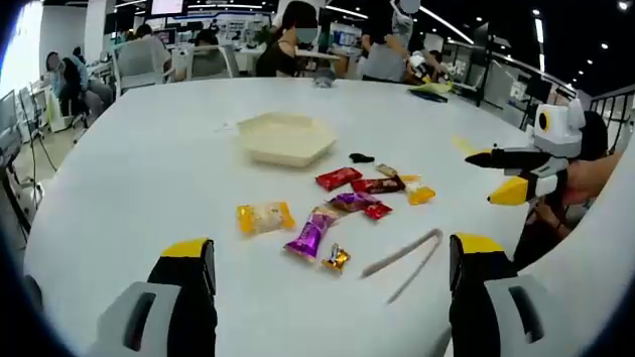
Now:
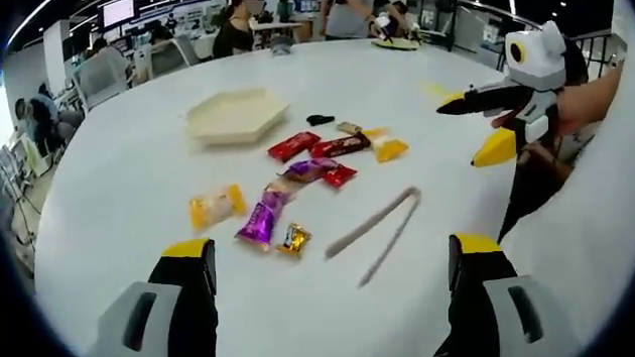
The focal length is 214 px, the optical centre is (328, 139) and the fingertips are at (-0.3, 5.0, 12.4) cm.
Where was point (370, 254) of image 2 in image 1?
[398, 278]
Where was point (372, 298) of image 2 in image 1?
[395, 315]
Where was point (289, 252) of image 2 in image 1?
[332, 268]
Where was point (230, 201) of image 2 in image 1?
[281, 215]
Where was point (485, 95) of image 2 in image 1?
[509, 154]
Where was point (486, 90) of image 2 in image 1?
[511, 151]
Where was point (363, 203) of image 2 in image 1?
[395, 236]
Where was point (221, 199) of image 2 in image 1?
[273, 212]
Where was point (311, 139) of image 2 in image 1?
[355, 175]
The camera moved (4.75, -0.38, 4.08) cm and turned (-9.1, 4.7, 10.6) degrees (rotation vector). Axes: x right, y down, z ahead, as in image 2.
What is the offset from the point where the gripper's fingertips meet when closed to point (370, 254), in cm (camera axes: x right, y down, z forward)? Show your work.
In image 1: (398, 278)
Lens distortion: too large to triangulate
Depth ≈ 19.3 cm
Right of the camera ≈ 4.3 cm
Down from the camera ≈ 11.6 cm
From the fingertips = (right, down, depth) − fingertips = (4.3, 11.6, 19.3) − (-0.3, 5.0, 12.4) = (4.6, 6.6, 6.9) cm
Between the fingers? no
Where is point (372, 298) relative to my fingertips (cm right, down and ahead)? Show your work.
In image 1: (395, 315)
Lens distortion: too large to triangulate
Depth ≈ 15.2 cm
Right of the camera ≈ 4.0 cm
Down from the camera ≈ 14.3 cm
From the fingertips = (right, down, depth) − fingertips = (4.0, 14.3, 15.2) − (-0.3, 5.0, 12.4) = (4.3, 9.3, 2.8) cm
Between the fingers? no
